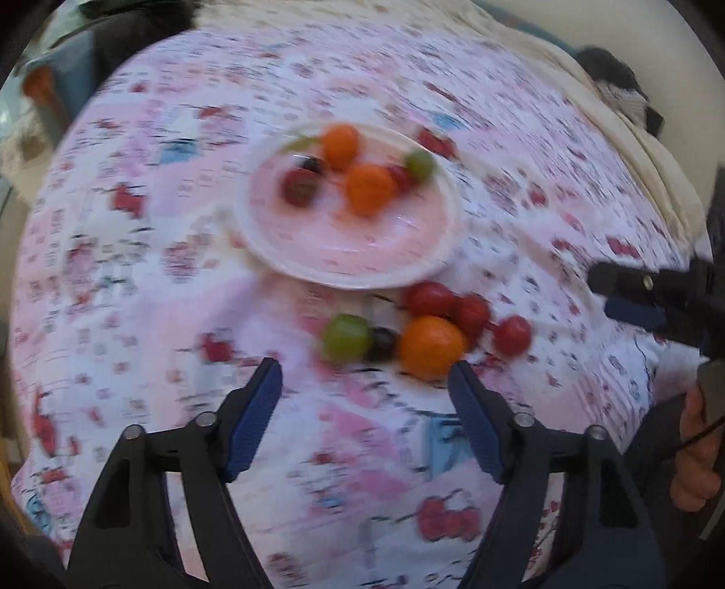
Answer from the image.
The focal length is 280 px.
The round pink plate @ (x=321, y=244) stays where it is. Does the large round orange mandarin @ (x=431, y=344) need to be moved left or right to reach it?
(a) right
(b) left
(b) left

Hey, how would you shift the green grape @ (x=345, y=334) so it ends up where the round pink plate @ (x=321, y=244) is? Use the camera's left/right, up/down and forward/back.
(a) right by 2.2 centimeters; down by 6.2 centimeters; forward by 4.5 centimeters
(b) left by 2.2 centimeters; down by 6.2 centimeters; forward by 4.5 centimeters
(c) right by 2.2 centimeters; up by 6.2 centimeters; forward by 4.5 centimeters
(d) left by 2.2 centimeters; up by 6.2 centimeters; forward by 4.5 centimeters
(d) left by 2.2 centimeters; up by 6.2 centimeters; forward by 4.5 centimeters

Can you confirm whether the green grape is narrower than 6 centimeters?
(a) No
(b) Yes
(b) Yes

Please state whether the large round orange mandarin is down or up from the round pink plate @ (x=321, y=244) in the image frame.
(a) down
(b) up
(a) down

